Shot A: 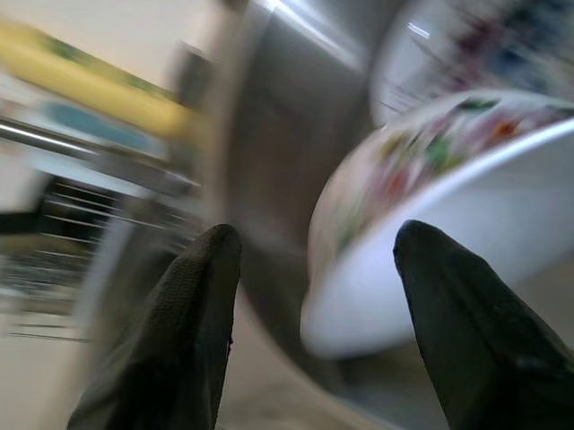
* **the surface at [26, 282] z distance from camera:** 0.416 m.
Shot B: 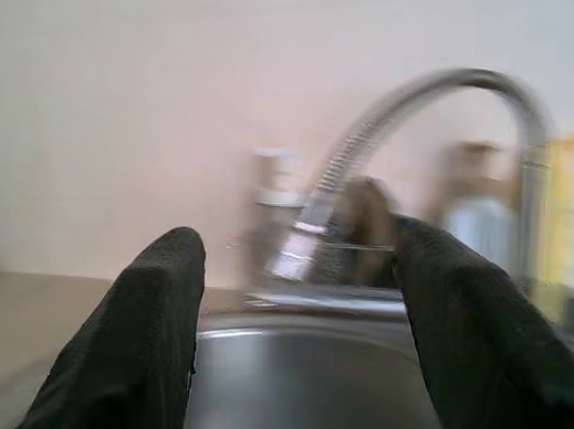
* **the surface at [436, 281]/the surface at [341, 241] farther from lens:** The surface at [341, 241].
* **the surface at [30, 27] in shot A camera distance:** 0.343 m.
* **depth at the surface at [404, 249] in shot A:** 0.096 m.
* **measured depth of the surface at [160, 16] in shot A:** 0.373 m.
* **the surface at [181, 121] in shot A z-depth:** 0.402 m.
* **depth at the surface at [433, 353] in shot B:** 0.080 m.
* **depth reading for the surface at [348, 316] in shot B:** 0.486 m.
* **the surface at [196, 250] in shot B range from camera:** 0.094 m.
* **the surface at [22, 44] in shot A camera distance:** 0.335 m.
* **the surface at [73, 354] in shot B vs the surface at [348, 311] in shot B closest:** The surface at [73, 354] in shot B.
